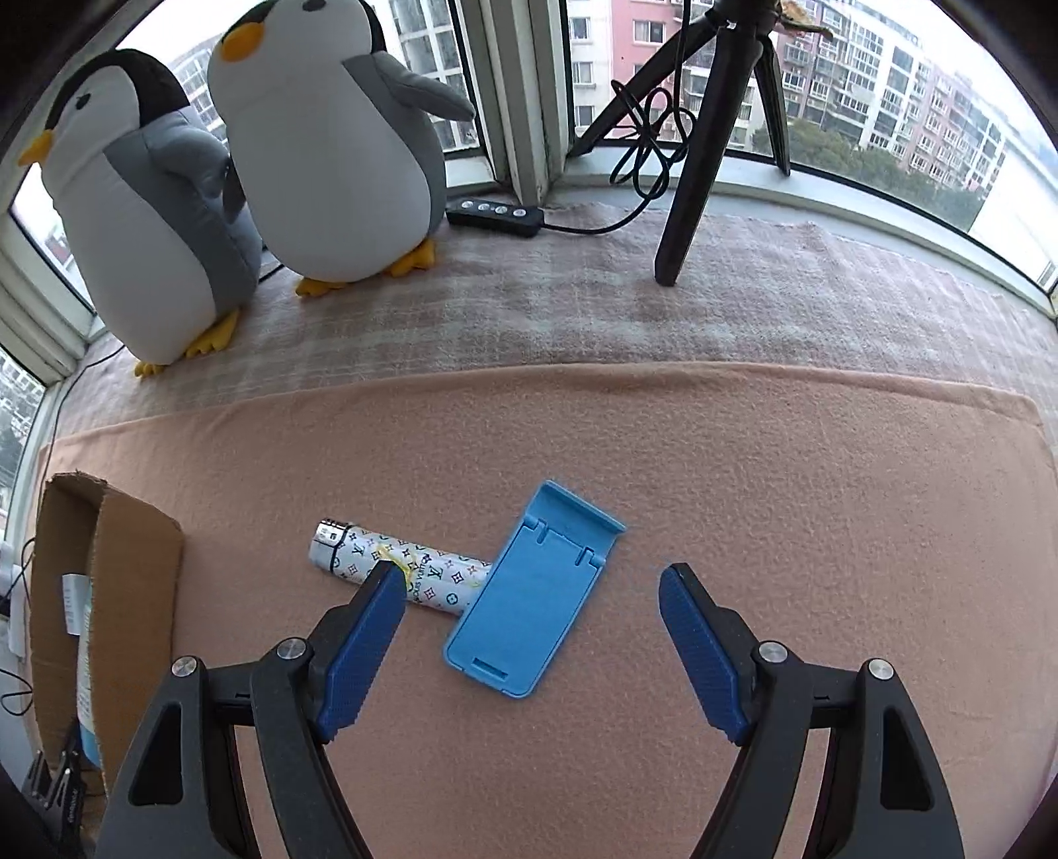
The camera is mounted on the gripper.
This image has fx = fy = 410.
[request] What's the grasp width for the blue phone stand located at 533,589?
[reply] Looks like 3.6 cm.
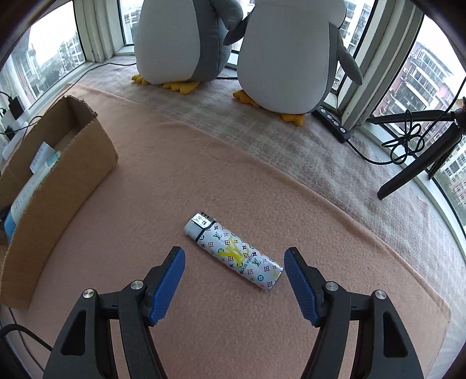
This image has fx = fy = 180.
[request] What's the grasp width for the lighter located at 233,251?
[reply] Looks like 2.2 cm.
